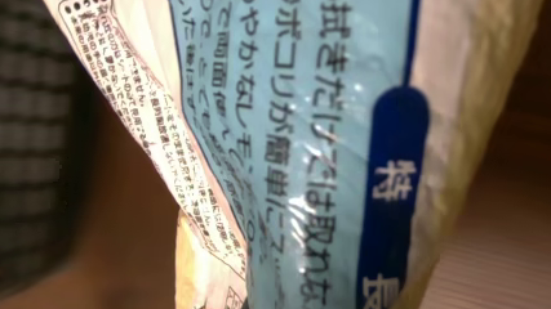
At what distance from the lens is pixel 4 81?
0.432 metres

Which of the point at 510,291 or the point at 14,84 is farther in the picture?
the point at 14,84

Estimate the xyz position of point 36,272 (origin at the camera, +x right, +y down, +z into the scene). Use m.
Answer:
(-0.269, 0.134, 0.505)

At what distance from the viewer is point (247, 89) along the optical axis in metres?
0.062

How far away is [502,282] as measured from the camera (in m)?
0.254

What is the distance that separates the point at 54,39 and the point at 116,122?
0.361 ft

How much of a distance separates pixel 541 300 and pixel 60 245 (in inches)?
19.68

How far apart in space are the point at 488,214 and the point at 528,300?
0.182ft

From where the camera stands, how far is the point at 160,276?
45.0 centimetres

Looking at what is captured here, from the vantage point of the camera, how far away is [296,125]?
2.23 inches

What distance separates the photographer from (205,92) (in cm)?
7.1

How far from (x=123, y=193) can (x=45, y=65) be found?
16.1 cm

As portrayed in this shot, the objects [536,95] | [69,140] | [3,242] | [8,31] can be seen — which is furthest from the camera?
[69,140]

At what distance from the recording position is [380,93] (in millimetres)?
52

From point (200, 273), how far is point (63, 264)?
1.596 ft

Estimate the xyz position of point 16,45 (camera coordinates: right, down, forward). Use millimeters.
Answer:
(-257, -109, 434)

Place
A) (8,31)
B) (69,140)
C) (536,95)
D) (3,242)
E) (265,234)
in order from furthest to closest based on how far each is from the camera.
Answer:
(69,140) → (3,242) → (8,31) → (536,95) → (265,234)

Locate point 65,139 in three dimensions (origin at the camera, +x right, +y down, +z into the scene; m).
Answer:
(-0.237, -0.018, 0.496)

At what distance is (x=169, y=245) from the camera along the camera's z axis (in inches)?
17.49

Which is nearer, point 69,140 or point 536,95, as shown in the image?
point 536,95

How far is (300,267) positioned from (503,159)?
0.243 meters

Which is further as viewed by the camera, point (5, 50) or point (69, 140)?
point (69, 140)

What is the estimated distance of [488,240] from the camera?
25.9 cm
